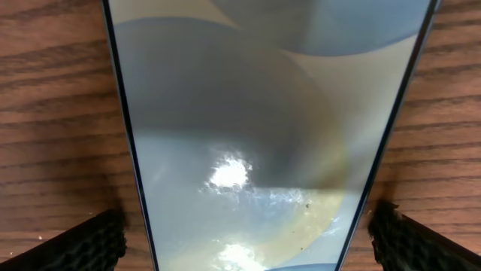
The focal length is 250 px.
What left-right and up-down translation of the end effector aligns it with the phone, leaving depth alone?
(A) right by 0.7 cm, down by 5.5 cm
(B) right by 0.7 cm, up by 5.5 cm
B

